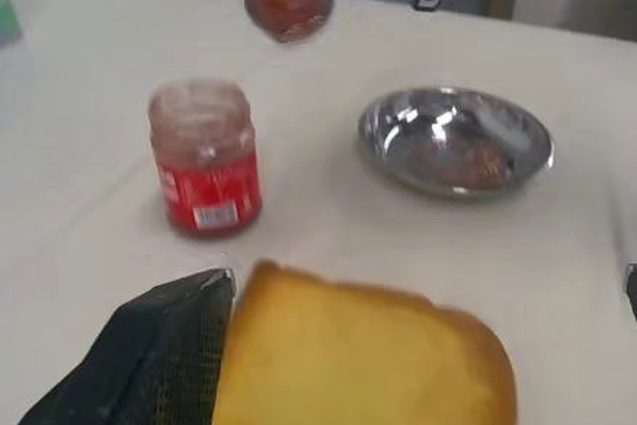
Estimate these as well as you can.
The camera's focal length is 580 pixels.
Input: If you ran np.fliplr on the photo, which side would the red-labelled jar appear on, right or left?
[A] right
[B] left
Output: [A]
Input: Which side of the frame, right or left, holds the red-labelled jar?
[A] right
[B] left
Output: [B]
